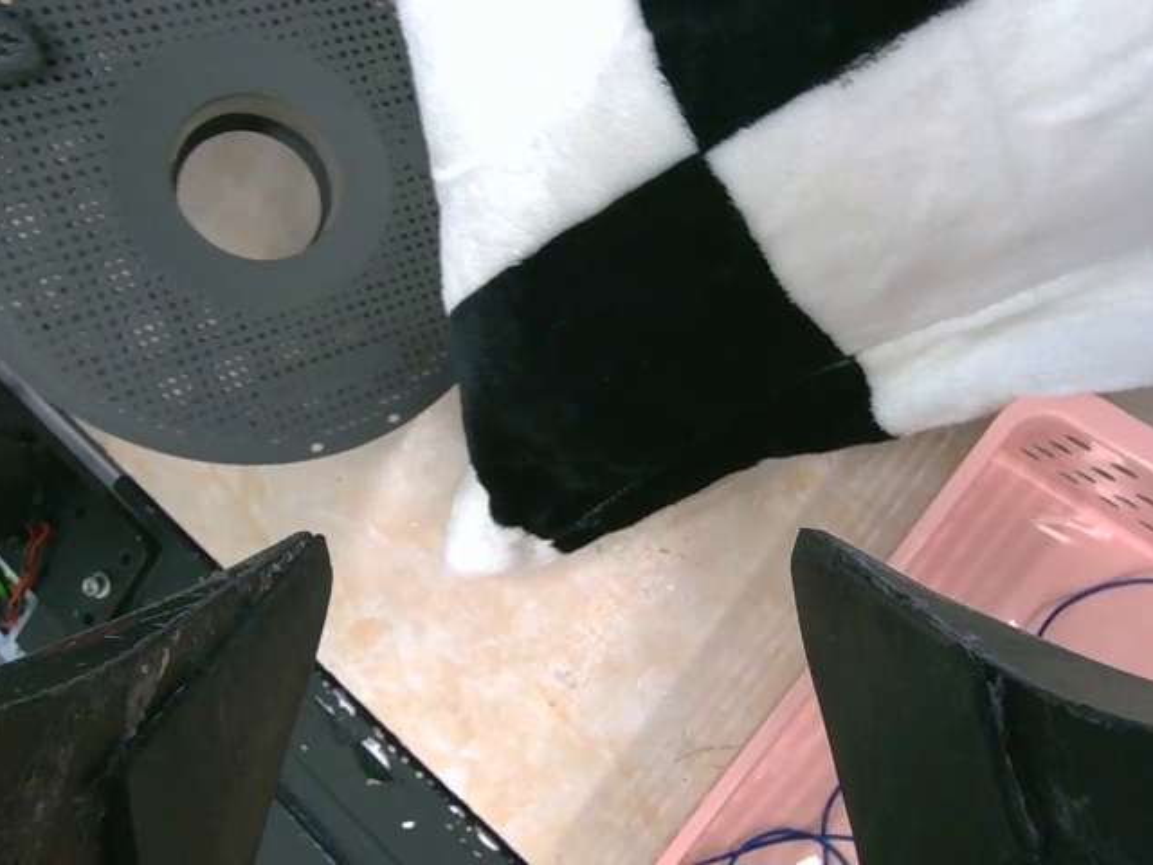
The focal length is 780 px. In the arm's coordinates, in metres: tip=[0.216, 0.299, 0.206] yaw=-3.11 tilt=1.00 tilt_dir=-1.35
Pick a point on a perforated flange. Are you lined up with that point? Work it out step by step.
Perforated flange: at (233, 359)
Going straight down, the gripper lands at: (694, 530)
Offset right in the picture ≈ -0.142 m
Offset up in the picture ≈ 0.059 m
Picture right, in the arm's axes = (cos(yaw), sin(yaw)) = (cos(-3.11), sin(-3.11)) = (-1.000, -0.032)
Picture up, in the arm's axes = (-sin(yaw), cos(yaw)) = (0.032, -1.000)
Move = offset right * picture right + offset up * picture up = -0.142 * (-1.000, -0.032) + 0.059 * (0.032, -1.000) = (0.144, -0.054) m
New position = tip + move = (0.216, 0.299) + (0.144, -0.054) = (0.360, 0.245) m
Length of the move = sqrt(0.144^2 + (-0.054)^2) = 0.154 m
Lined up (within 0.02 m)? 0.154 >= 0.02, so no
